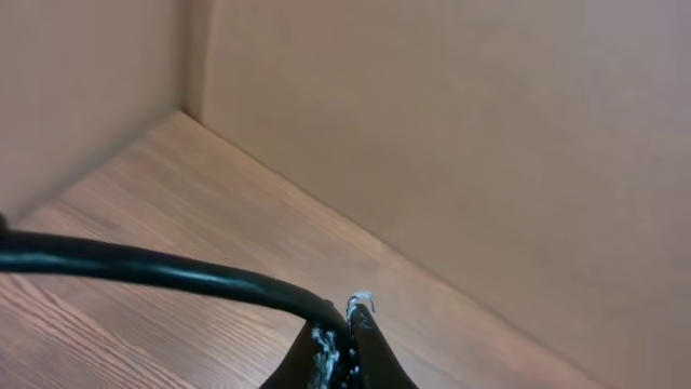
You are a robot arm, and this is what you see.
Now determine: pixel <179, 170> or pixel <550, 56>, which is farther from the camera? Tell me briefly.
Probably pixel <179, 170>.

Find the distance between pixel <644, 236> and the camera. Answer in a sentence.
It's 18.6 inches away.

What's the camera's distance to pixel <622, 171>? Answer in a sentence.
It's roughly 16.9 inches from the lens.

